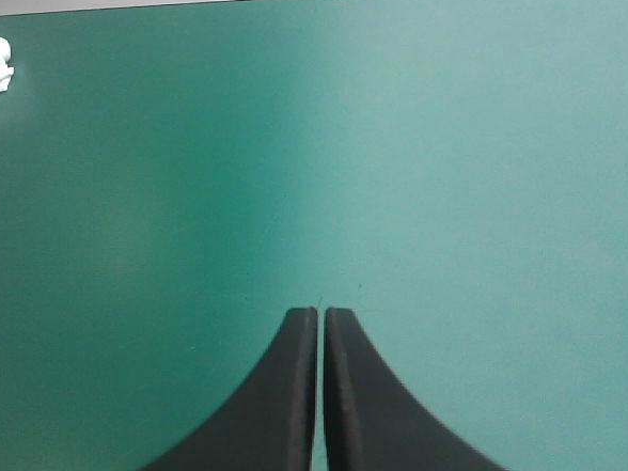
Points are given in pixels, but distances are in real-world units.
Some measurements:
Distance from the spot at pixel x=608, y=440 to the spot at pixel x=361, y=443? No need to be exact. About 374 mm.
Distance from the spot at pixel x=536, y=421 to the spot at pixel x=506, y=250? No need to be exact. About 134 mm.
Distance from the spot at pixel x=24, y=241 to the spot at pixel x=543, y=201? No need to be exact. About 491 mm.
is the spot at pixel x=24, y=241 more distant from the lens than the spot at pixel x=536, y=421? Yes.
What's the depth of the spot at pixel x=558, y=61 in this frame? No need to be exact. About 534 mm.
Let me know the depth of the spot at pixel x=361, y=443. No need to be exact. About 70 mm.
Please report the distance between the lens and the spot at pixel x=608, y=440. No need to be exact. About 370 mm.
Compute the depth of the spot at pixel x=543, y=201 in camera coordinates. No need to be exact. About 463 mm.
